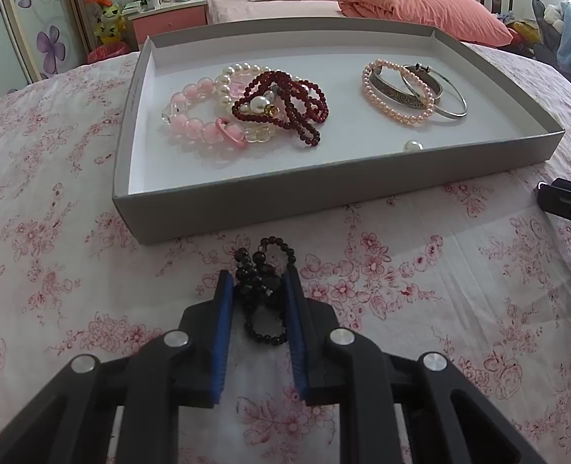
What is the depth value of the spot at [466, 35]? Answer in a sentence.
The spot at [466, 35] has a depth from the camera of 91.7 cm.
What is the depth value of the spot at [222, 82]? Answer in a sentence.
The spot at [222, 82] has a depth from the camera of 19.6 cm.
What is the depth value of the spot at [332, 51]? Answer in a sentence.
The spot at [332, 51] has a depth from the camera of 26.3 cm.
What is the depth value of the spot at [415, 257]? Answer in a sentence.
The spot at [415, 257] has a depth from the camera of 14.1 cm.
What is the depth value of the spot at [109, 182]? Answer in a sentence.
The spot at [109, 182] has a depth from the camera of 16.1 cm.
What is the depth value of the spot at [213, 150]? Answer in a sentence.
The spot at [213, 150] has a depth from the camera of 17.4 cm.
